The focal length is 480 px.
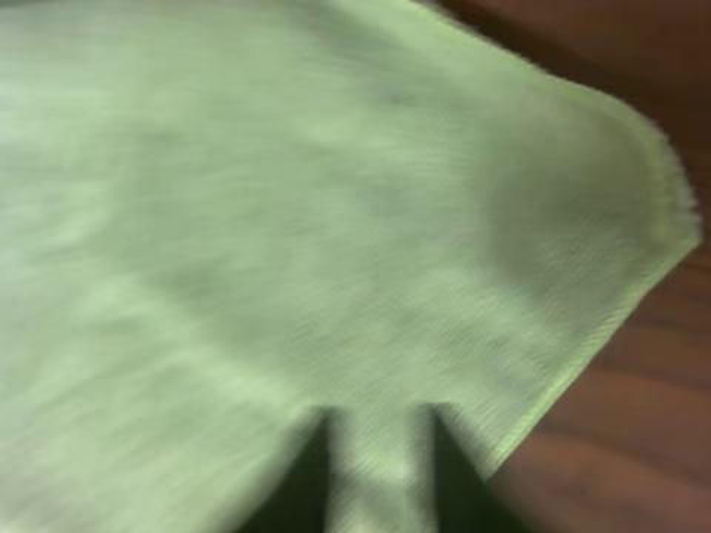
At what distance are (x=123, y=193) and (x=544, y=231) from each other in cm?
15.8

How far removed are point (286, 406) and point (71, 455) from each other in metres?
0.100

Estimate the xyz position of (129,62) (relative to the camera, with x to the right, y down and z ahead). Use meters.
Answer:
(-0.085, -0.077, 0.184)

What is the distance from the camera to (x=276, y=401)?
18.6cm

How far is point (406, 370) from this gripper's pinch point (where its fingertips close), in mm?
80

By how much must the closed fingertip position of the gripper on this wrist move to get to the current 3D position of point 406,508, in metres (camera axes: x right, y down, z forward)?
(0.016, 0.056, 0.084)

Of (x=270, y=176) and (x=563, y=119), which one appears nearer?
(x=563, y=119)

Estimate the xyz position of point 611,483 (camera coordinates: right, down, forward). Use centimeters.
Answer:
(8.9, 7.6, 16.3)

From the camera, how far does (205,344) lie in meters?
0.189

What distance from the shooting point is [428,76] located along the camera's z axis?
0.531 ft

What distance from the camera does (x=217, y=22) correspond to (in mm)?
175

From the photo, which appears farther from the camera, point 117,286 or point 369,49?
point 117,286

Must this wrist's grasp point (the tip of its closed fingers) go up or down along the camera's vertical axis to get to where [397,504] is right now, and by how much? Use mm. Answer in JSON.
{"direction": "down", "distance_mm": 55}

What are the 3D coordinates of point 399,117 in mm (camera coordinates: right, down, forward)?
(15, -51, 165)

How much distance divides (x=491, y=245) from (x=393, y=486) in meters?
0.097

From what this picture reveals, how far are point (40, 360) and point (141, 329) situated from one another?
5.1cm

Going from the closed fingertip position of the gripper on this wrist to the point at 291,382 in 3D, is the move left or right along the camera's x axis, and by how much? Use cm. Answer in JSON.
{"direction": "left", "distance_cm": 2.8}

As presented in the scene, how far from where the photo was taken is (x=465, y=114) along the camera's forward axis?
0.160 m

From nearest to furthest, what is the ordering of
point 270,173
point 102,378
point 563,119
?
point 563,119 → point 270,173 → point 102,378

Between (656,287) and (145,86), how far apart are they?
196 mm

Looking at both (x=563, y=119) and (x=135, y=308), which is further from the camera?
(x=135, y=308)

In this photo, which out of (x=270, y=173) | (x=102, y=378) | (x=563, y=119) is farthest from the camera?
(x=102, y=378)

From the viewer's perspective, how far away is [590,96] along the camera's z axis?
15.2cm

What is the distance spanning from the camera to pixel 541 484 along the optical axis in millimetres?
168

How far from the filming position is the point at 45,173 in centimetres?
19.7

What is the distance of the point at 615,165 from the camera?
15.2 cm

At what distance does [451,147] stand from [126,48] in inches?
5.04
